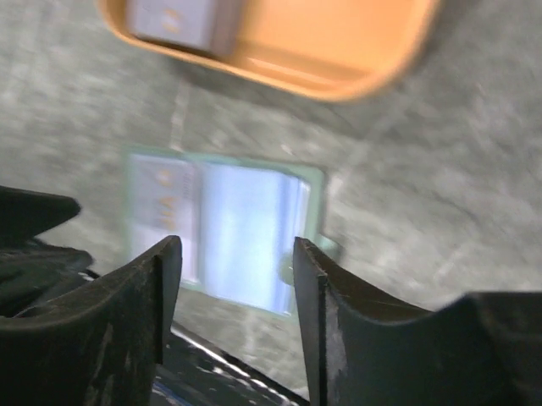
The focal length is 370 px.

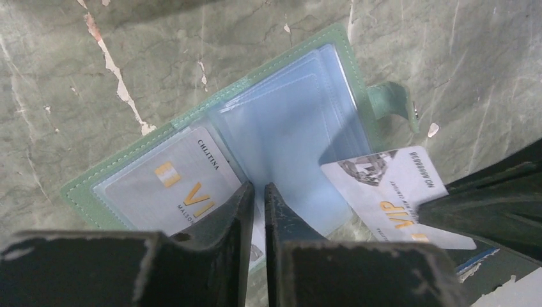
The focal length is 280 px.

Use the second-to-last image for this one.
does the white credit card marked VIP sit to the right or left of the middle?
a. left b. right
a
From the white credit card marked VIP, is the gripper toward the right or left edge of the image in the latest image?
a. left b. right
a
